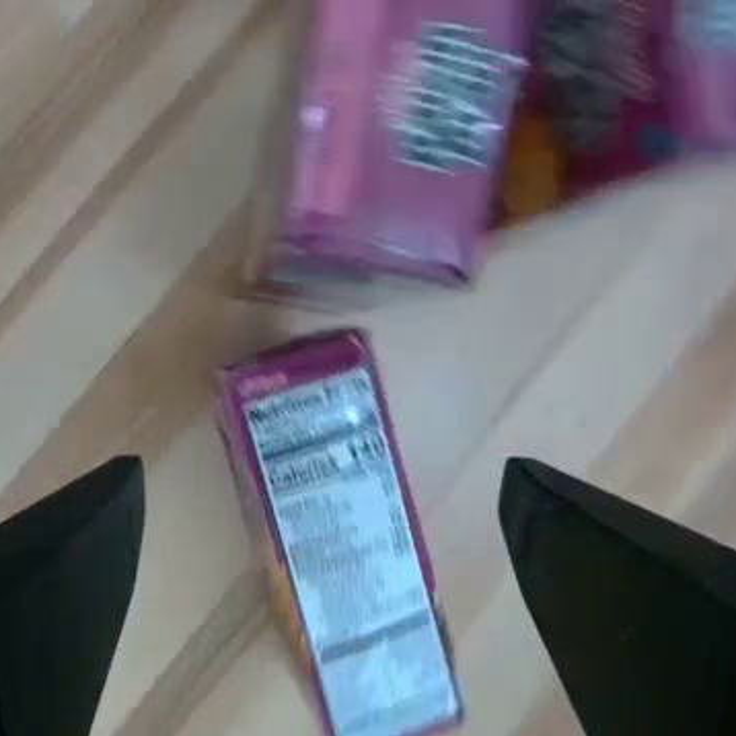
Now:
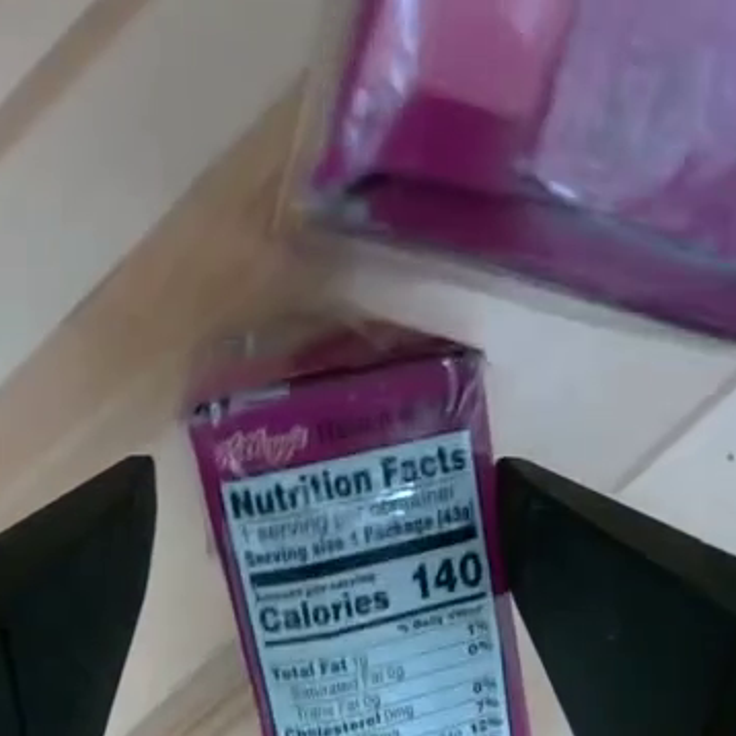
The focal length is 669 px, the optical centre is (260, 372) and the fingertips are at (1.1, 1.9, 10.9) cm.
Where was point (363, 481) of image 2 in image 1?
[316, 399]
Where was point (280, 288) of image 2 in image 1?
[244, 331]
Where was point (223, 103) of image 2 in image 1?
[202, 217]
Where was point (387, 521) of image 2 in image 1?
[330, 419]
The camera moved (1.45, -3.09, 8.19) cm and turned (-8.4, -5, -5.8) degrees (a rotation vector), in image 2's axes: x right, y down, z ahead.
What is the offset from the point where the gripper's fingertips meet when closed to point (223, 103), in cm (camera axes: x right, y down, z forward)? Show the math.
In image 1: (202, 217)
Lens distortion: small
Corrected for the turn = (202, 217) rotated by (8.4, 5, 5.8) degrees = (281, 108)
Parallax in x = 281 - 223 = 58 px
Pixels from centre = 281 - 260 = 21 px
Depth = (focal length * move right - pixels from centre * move ahead) / parallax = (669 * 1.45 - 21 * 8.19) / 58 = (970.05 - 171.99) / 58 = 798.06 / 58 = 13.8 cm
Right of the camera = (x - centre x) * depth / focal length = (223 - 260) * 13.8 / 669 = -0.8 cm
Down from the camera = (y - centre y) * depth / focal length = (103 - 372) * 13.8 / 669 = -5.5 cm
From the fingertips = (right, down, depth) - fingertips = (-0.8, -5.5, 13.8) - (1.1, 1.9, 10.9) = (-1.9, -7.4, 2.9) cm
Would the fingertips close on that exact spot? no
